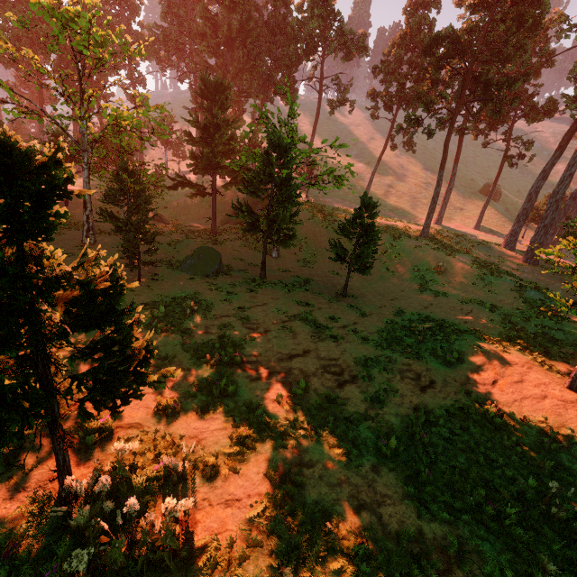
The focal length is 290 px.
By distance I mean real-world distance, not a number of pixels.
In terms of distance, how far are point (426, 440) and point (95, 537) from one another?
7384 mm

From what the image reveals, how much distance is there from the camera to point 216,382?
8680 millimetres

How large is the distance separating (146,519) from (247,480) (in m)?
2.22

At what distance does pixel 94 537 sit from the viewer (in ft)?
13.6

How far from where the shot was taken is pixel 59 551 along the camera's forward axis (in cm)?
466

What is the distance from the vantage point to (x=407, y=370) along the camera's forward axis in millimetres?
11133

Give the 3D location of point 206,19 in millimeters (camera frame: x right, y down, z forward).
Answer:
(-10803, -35243, 37781)

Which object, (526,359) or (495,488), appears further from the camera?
(526,359)

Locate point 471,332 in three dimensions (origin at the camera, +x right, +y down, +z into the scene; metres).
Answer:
(8.76, 2.09, 13.78)

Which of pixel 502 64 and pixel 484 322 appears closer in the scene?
pixel 484 322

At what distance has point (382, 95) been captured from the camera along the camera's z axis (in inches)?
1373

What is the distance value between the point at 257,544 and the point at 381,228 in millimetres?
27610

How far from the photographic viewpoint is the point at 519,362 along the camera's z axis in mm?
11195

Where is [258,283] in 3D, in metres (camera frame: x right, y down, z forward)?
(-1.93, -0.32, 18.41)

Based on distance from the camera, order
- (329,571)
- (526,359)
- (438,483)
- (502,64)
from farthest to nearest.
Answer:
1. (502,64)
2. (526,359)
3. (438,483)
4. (329,571)

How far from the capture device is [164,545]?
16.0 feet

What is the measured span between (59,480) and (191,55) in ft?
179

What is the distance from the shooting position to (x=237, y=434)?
7098mm

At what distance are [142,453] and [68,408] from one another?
7.81ft

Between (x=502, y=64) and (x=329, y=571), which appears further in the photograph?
(x=502, y=64)

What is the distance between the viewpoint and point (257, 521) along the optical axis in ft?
17.7

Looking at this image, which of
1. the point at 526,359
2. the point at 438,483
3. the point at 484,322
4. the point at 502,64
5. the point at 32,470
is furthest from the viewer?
the point at 502,64

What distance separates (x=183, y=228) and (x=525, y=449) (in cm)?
3064
